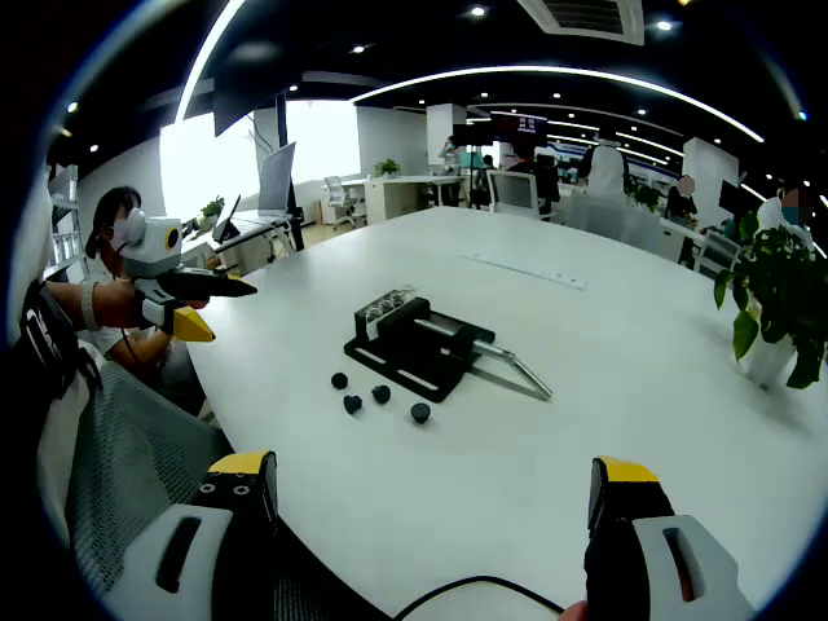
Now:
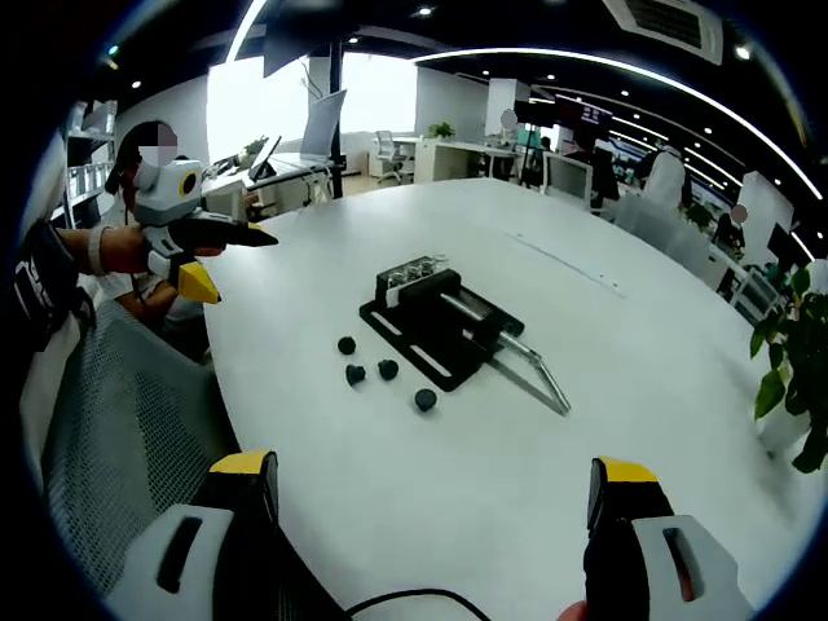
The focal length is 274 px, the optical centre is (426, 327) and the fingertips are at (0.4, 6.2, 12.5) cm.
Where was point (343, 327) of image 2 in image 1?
[333, 366]
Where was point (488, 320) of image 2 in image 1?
[461, 334]
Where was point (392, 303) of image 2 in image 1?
[373, 336]
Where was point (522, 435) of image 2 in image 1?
[513, 426]
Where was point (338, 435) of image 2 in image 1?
[344, 460]
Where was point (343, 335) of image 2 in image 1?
[334, 372]
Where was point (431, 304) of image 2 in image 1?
[407, 330]
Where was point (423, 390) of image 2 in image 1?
[416, 404]
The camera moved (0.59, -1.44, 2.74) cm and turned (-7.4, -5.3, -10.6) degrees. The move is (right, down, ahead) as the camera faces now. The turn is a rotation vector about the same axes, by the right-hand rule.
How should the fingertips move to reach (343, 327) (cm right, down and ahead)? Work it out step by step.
In image 1: (333, 366)
Lens distortion: too large to triangulate
Depth ~ 29.7 cm
Right of the camera ~ -9.3 cm
Down from the camera ~ 0.1 cm
From the fingertips = (right, down, depth) - fingertips = (-9.3, 0.1, 29.7) - (0.4, 6.2, 12.5) = (-9.7, -6.1, 17.2) cm
Is that point where the fingertips would close? no
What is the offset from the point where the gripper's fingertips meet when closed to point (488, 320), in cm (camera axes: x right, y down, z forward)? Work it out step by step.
In image 1: (461, 334)
Lens distortion: small
Corrected for the turn = (461, 334) rotated by (7.4, 5.3, 10.6) degrees = (489, 307)
Disparity in y = 307 - 320 = -13 px
Pixels from centre = 307 - 327 = -20 px
Depth = (focal length * move down - pixels from centre * move ahead) / disparity = (274 * (-1.44) - (-20) * 2.74) / (-13) = (-394.56 - (-54.8)) / (-13) = -339.76 / (-13) = 26.1 cm
Right of the camera = (x - centre x) * depth / focal length = (488 - 426) * 26.1 / 274 = 5.9 cm
Down from the camera = (y - centre y) * depth / focal length = (320 - 327) * 26.1 / 274 = -0.7 cm
From the fingertips = (right, down, depth) - fingertips = (5.9, -0.7, 26.1) - (0.4, 6.2, 12.5) = (5.5, -6.9, 13.6) cm
Is that point where the fingertips would close? no
